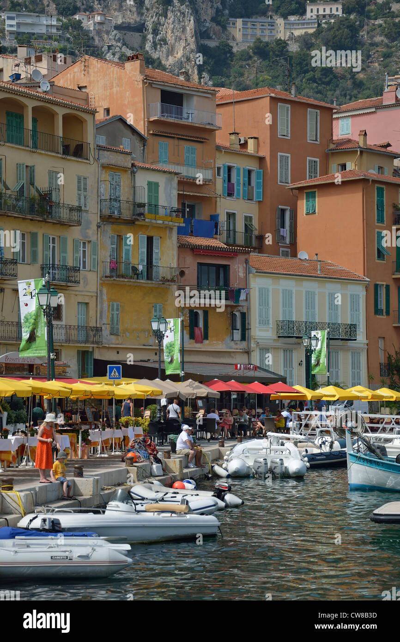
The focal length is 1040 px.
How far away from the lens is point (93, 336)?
162 feet

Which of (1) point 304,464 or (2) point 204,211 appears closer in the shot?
(1) point 304,464

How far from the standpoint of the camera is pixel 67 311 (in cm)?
4866

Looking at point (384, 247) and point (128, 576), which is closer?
point (128, 576)

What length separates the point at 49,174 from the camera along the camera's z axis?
48.8m

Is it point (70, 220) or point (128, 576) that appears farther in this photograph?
point (70, 220)

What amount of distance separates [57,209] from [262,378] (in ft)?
42.7

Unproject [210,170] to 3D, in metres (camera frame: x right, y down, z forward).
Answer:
(0.64, -8.87, 61.28)

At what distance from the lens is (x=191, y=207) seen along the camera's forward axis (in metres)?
61.5

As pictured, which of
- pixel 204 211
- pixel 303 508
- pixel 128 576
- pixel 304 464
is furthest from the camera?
pixel 204 211

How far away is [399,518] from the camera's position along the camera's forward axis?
882 inches

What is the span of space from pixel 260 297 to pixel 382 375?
10.2m

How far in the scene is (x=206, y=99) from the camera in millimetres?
62844

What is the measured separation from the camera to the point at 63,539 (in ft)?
56.3

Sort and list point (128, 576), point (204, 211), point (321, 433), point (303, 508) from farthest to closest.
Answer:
point (204, 211) → point (321, 433) → point (303, 508) → point (128, 576)

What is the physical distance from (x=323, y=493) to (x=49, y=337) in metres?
9.31

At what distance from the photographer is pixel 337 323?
199 feet

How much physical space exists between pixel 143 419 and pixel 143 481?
30.3 ft

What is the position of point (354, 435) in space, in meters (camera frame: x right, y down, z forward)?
(7.19, 5.31, 48.34)

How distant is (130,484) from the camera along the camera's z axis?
25.6 m

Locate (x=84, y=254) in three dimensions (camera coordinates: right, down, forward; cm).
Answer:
(-557, -321, 5038)

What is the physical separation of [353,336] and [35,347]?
32529mm
